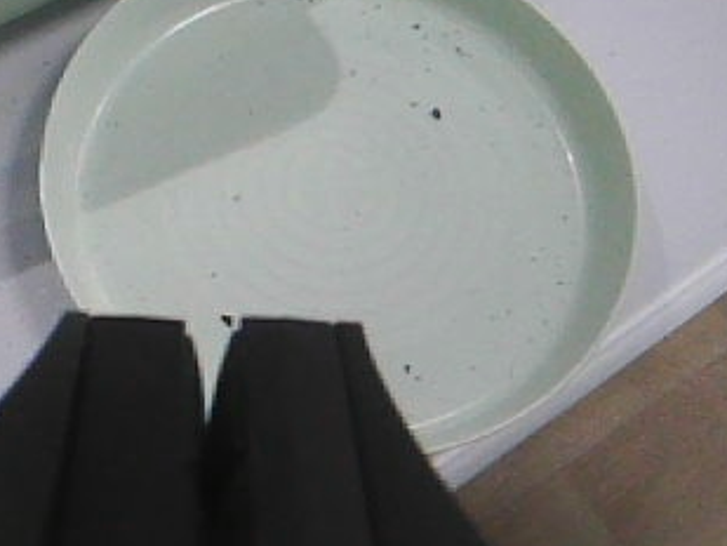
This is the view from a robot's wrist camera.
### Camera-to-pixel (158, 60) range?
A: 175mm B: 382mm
B

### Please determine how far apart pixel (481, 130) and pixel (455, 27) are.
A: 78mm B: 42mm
B

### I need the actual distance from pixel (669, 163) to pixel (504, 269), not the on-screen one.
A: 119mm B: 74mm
B

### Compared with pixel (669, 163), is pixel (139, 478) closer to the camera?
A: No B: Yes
B

